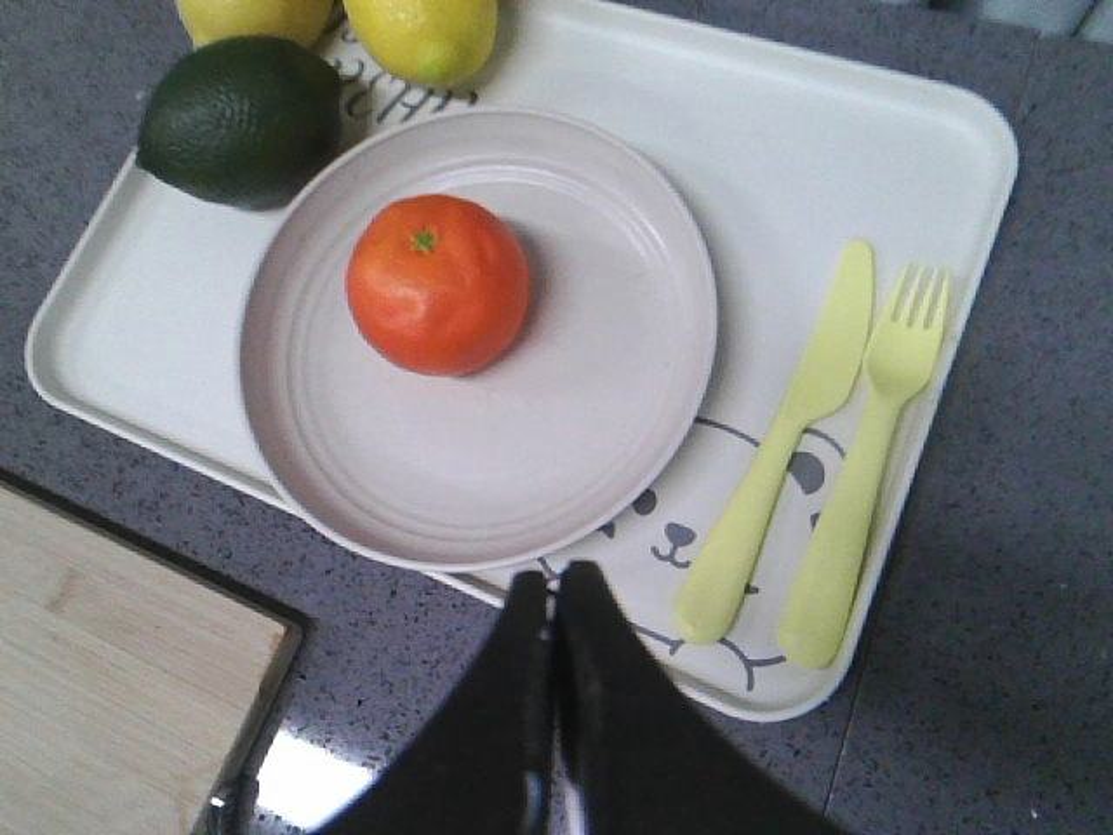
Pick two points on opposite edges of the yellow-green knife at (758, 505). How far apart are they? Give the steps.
Physical span ~ 16.3 cm
Edges: (693, 641), (874, 267)
Span in the image = sqrt((874 - 693)**2 + (641 - 267)**2) = 415 px
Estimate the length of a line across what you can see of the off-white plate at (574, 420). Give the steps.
Physical span ~ 19.8 cm
Edges: (240, 388), (716, 292)
Span in the image = sqrt((716 - 240)**2 + (388 - 292)**2) = 486 px
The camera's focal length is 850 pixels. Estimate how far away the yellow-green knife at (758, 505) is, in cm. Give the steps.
Depth = focal length * physical span / span in the image = 850 * 16.3 / 415 = 33.4 cm
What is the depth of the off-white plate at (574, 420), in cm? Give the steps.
Depth = focal length * physical span / span in the image = 850 * 19.8 / 486 = 34.6 cm
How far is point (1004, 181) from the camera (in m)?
0.339
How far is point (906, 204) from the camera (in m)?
0.353
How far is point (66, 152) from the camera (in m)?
0.440
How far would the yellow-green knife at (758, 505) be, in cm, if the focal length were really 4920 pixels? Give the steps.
Depth = focal length * physical span / span in the image = 4920 * 16.3 / 415 = 193.2 cm
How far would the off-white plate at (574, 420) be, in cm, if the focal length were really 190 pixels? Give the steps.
Depth = focal length * physical span / span in the image = 190 * 19.8 / 486 = 7.7 cm
